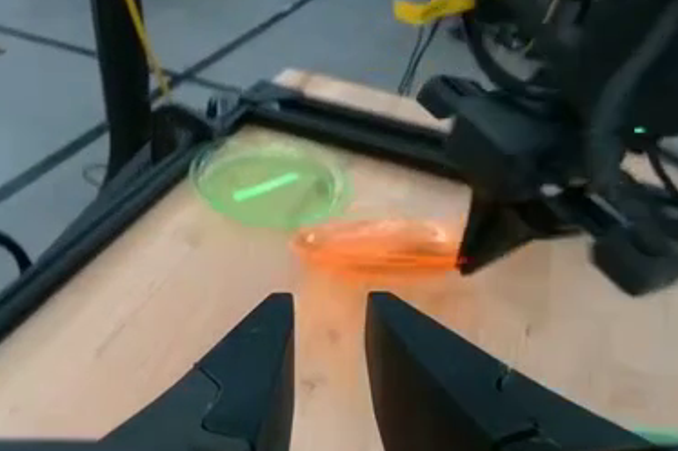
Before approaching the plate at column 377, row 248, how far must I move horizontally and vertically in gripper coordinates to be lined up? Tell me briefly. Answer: Shift 0.076 m to the right and 0.136 m down.
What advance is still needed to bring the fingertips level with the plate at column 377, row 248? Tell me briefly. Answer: Approx. 0.375 m.
